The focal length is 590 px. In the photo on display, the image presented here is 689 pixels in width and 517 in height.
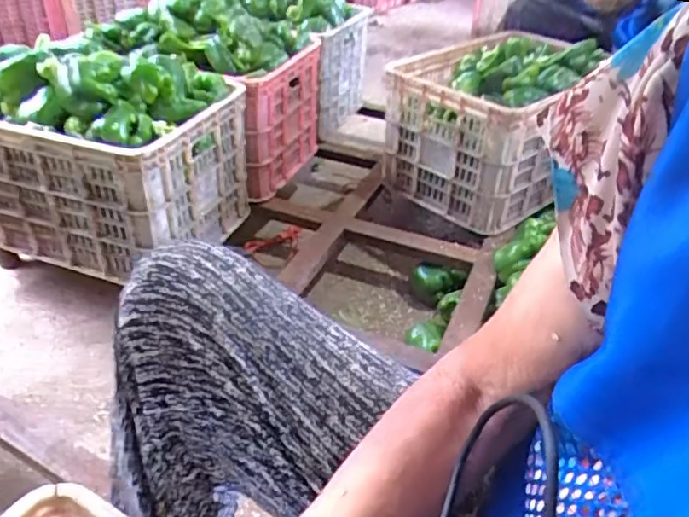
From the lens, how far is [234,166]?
3.989 ft

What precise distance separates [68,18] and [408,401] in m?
1.867

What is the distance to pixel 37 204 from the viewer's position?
3.407 feet

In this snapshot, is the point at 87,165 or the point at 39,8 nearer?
the point at 87,165

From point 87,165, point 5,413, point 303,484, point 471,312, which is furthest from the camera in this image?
point 471,312

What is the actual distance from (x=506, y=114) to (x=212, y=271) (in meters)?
0.864

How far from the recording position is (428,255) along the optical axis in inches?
49.50

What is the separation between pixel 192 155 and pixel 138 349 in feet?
2.127

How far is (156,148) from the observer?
92.4cm

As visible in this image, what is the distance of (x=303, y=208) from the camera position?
1.426 m

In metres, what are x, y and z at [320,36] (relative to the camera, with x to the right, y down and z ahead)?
(-0.064, -0.583, 1.556)

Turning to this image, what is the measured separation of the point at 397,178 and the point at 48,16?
43.84 inches

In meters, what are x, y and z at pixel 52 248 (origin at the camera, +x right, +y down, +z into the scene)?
(-0.536, -0.018, 1.089)

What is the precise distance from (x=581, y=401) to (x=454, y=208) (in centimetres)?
107.2

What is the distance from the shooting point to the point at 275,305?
1.443 ft

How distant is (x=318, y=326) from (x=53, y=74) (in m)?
0.788

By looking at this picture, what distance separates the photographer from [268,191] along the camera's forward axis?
1.360 metres

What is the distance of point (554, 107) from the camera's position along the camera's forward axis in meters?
0.298

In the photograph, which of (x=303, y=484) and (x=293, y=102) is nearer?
(x=303, y=484)

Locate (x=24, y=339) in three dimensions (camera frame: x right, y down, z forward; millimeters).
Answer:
(-601, 153, 1114)

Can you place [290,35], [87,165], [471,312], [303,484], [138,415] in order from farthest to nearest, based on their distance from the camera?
[290,35]
[471,312]
[87,165]
[138,415]
[303,484]

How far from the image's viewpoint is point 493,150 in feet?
3.892

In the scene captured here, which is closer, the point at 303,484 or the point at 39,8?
the point at 303,484
